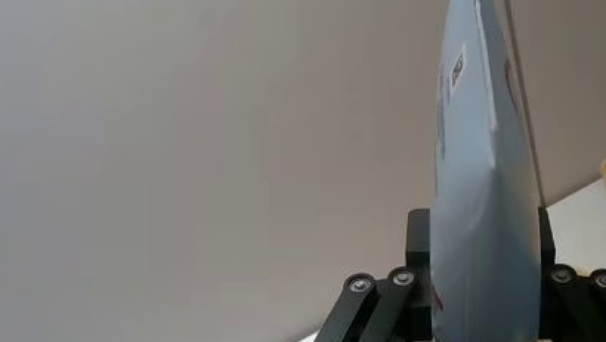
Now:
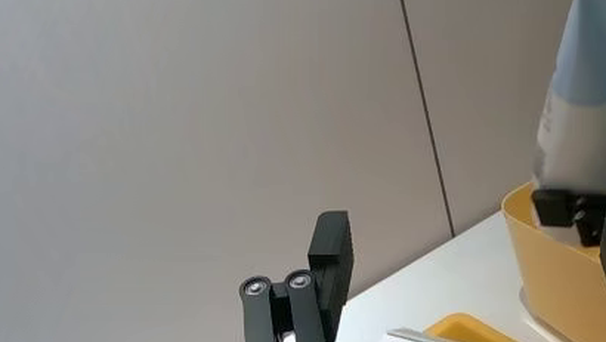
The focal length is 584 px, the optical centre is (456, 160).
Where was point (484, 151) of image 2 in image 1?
[574, 129]
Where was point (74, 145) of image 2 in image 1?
[227, 105]
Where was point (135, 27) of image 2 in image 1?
[278, 1]
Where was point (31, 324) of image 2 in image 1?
[189, 261]
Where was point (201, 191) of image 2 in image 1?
[326, 152]
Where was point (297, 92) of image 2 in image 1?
[409, 65]
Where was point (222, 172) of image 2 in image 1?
[344, 135]
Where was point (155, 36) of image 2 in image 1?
[294, 9]
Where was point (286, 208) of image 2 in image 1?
[396, 172]
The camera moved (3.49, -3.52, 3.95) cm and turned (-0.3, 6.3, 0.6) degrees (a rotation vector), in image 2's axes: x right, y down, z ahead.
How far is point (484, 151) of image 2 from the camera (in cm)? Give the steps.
Same point in image 1: (574, 129)
Lens distortion: small
Without the rotation = (574, 129) rotated by (0.3, -6.3, -0.6) degrees = (508, 126)
Parallax in y = 126 - 151 = -25 px
Pixels from centre = 126 - 160 = -34 px
Depth = (focal length * move down - pixels from centre * move ahead) / parallax = (584 * (-3.52) - (-34) * 3.95) / (-25) = (-2055.68 - (-134.3)) / (-25) = -1921.38 / (-25) = 76.9 cm
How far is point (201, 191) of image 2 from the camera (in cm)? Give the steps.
Same point in image 1: (326, 152)
Lens distortion: small
Without the rotation = (326, 152) rotated by (0.3, -6.3, -0.6) degrees = (257, 150)
Parallax in x = 257 - 201 = 56 px
Pixels from centre = 257 - 456 = -199 px
Depth = (focal length * move right - pixels from centre * move ahead) / parallax = (584 * 3.49 - (-199) * 3.95) / 56 = (2038.16 - (-786.05)) / 56 = 2824.21 / 56 = 50.4 cm
